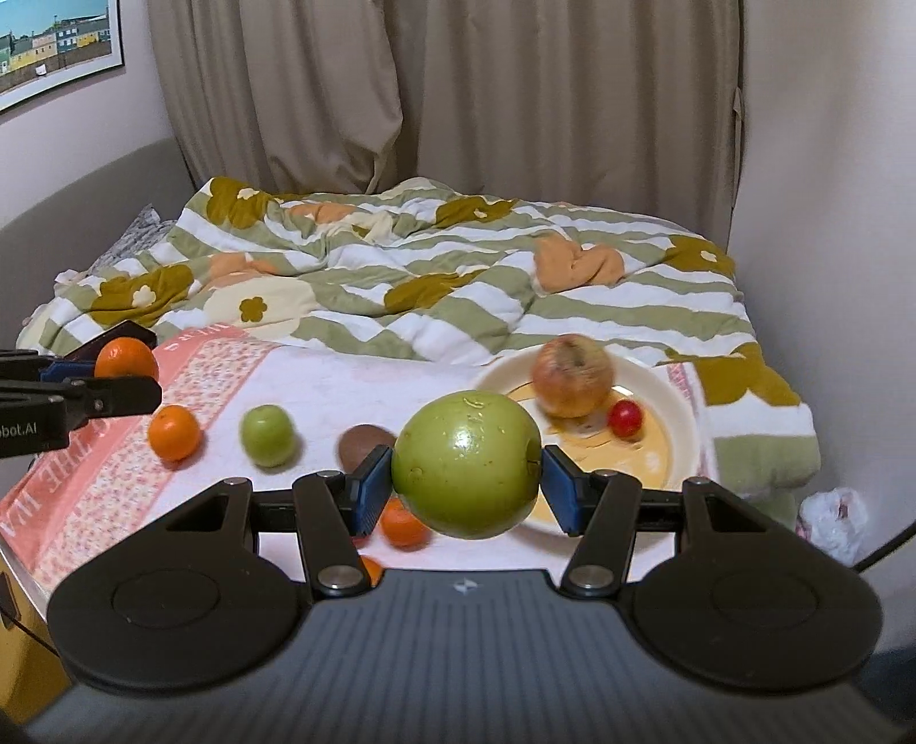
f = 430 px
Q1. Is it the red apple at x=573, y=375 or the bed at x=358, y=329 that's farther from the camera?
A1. The bed

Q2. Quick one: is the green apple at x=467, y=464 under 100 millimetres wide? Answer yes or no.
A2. Yes

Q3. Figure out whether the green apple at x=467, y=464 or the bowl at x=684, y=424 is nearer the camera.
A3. The green apple

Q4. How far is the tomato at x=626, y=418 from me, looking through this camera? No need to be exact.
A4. Approx. 334 millimetres

